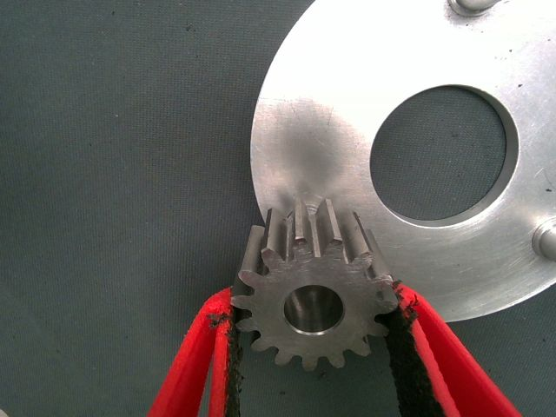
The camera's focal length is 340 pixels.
The range from the camera to the planetary gears at (312,294) is 91 millimetres.
The shiny carrier disc at (330,114) sits 114 millimetres from the camera.
The camera's distance to the point at (184,333) comes out to 160 millimetres.
The planetary gears at (312,294) lie at a distance from the point at (266,63) of about 81 millimetres.
Between the point at (312,235) and the point at (266,63), the object deeper in the scene is the point at (266,63).
